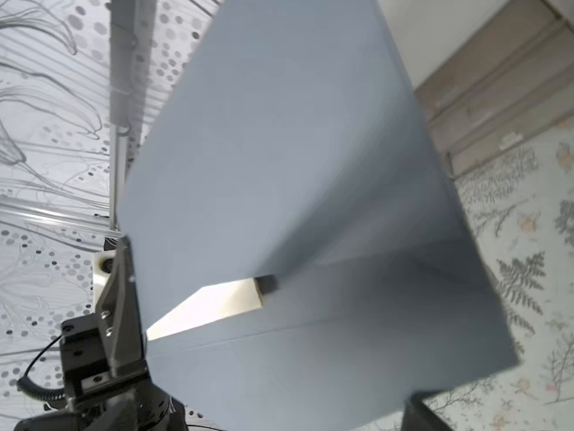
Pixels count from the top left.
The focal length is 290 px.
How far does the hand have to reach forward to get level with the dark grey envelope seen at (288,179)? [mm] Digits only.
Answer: 40
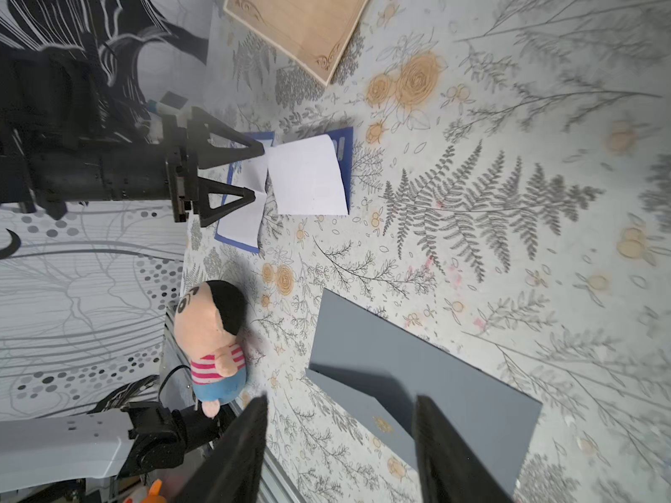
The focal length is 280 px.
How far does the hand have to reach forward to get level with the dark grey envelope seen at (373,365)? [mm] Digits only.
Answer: 146
